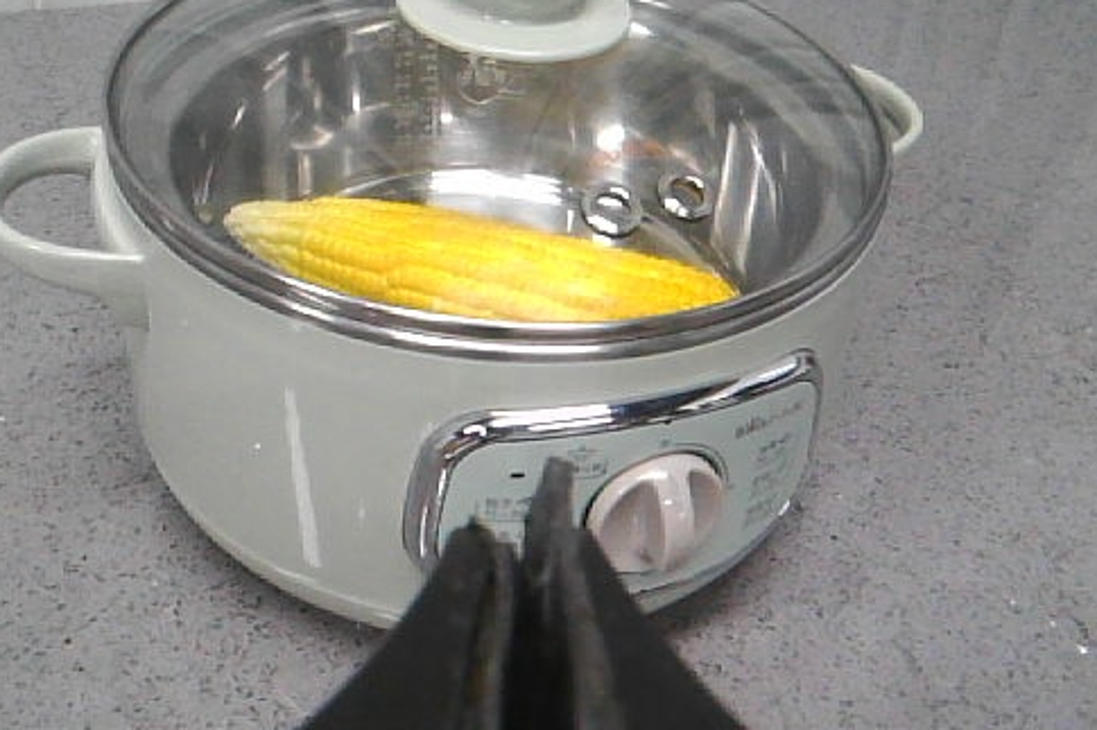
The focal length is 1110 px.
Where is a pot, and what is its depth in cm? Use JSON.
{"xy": [494, 66], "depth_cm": 31.9}
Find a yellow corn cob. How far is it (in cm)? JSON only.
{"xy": [392, 251], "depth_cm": 32.5}
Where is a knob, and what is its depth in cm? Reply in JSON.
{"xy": [659, 507], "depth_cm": 28.8}
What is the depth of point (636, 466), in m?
0.285
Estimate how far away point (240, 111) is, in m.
0.367
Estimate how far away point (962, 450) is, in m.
0.444
